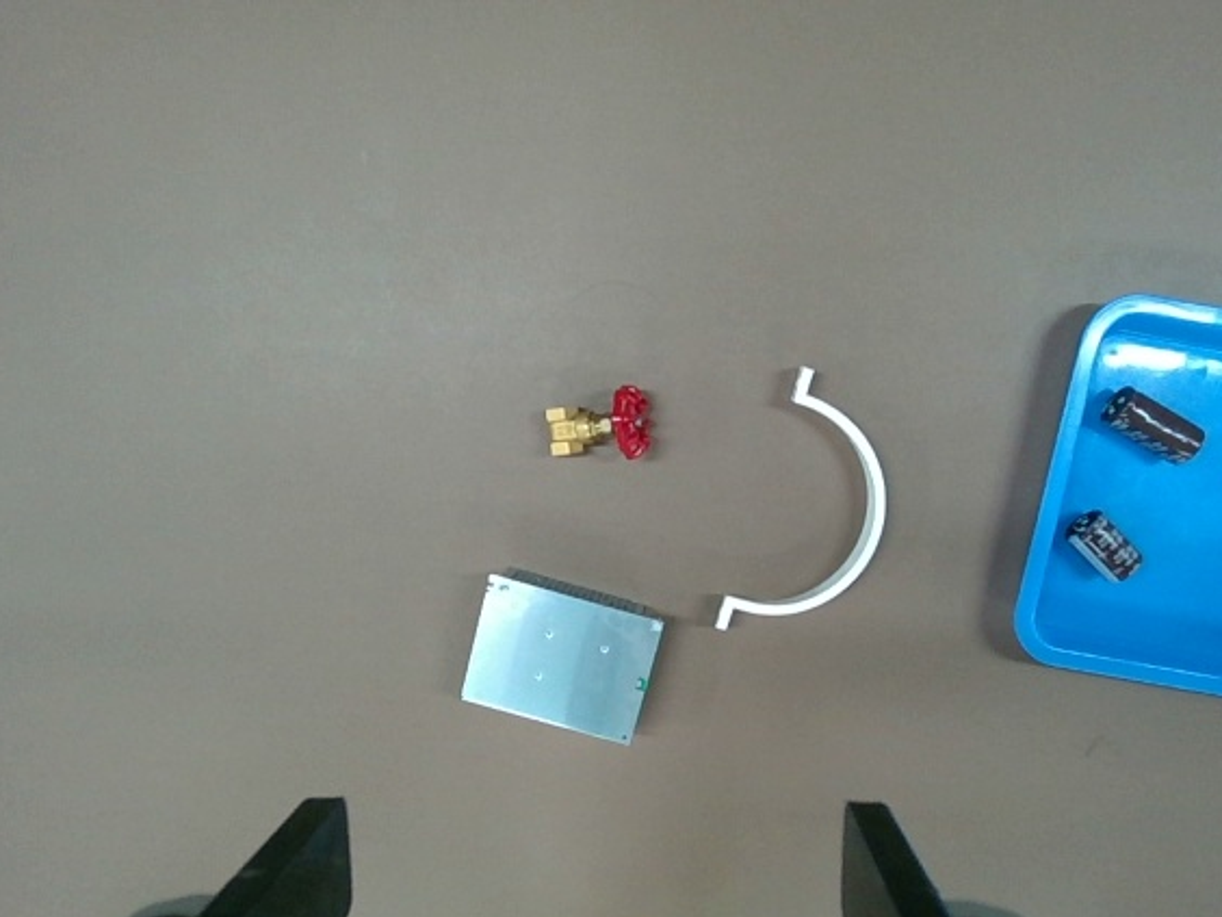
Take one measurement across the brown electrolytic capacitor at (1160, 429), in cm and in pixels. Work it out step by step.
Physical size ≈ 6.9 cm
Edge pixels: (1109, 400), (1197, 451)
Apparent size = sqrt((1197 - 1109)^2 + (451 - 400)^2) = 102 px
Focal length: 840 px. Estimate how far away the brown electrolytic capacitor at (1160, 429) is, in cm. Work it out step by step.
Depth = focal length * physical size / apparent size = 840 * 6.9 / 102 = 56.8 cm
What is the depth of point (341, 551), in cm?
64.6
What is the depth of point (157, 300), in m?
0.623
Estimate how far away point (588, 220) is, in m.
0.600
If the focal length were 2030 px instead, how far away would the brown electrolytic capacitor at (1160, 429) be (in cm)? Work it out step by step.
Depth = focal length * physical size / apparent size = 2030 * 6.9 / 102 = 137.3 cm
